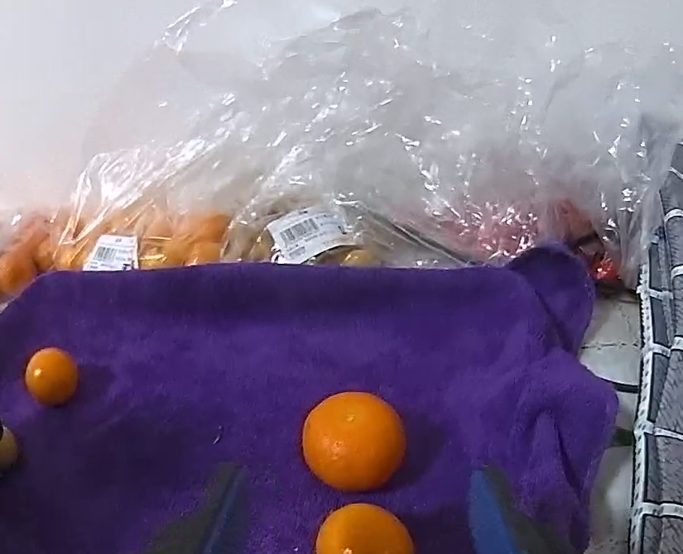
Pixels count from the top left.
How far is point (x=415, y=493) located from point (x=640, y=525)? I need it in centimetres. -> 8.7 cm
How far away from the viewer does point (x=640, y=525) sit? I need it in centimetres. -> 14.0 cm
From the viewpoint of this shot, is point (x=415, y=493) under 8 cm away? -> no
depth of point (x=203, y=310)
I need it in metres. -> 0.298 m
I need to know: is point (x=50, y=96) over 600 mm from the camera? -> no
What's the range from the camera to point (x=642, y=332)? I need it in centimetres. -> 21.4 cm
